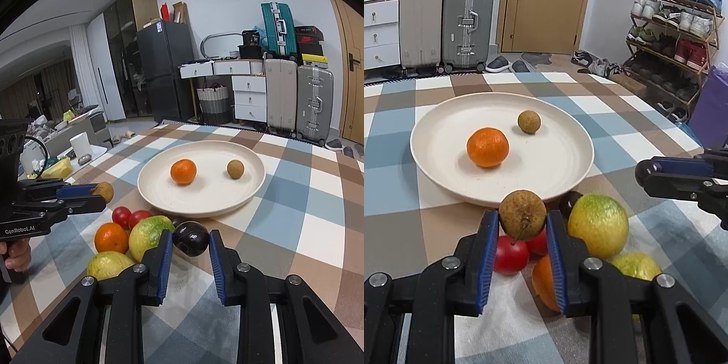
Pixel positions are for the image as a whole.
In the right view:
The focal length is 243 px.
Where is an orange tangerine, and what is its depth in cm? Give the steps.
Position in the image: (488, 147)
Edges: (473, 162), (502, 132)
Size in pixels = √((502 - 473)² + (162 - 132)²) = 42 px
True size ≈ 4.5 cm
Depth = focal length · true size / size in pixels = 243 · 4.5 / 42 = 26.0 cm
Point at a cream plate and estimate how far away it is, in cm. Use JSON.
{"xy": [434, 162], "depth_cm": 26.3}
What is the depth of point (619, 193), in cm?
27.2
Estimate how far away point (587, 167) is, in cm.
25.6
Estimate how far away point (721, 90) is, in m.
1.077
